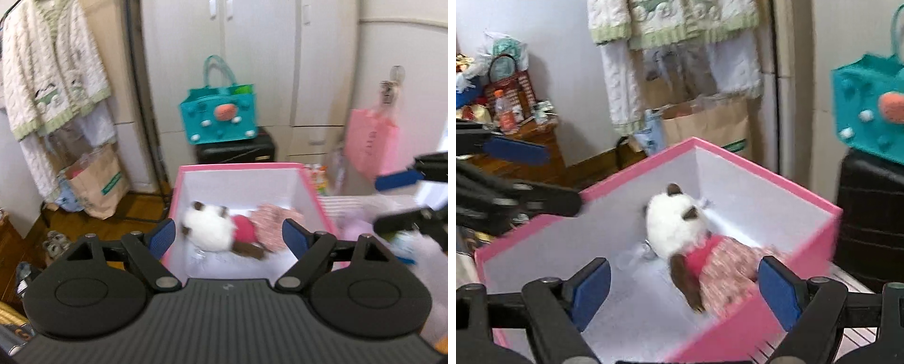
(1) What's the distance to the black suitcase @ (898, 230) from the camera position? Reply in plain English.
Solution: Somewhere near 0.724 metres.
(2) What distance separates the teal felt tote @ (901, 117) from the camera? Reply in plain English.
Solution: Approximately 0.625 metres.
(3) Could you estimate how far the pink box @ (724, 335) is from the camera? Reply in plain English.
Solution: Close to 0.237 metres.
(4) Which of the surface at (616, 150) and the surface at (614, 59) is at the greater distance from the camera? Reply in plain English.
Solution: The surface at (616, 150) is further.
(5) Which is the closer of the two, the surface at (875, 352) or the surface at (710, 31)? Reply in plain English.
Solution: Closer: the surface at (875, 352)
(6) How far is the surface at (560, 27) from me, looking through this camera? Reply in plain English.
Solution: Depth: 1.398 metres.
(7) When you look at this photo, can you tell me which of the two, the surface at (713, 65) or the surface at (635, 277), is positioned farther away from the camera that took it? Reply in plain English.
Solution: The more distant is the surface at (713, 65).
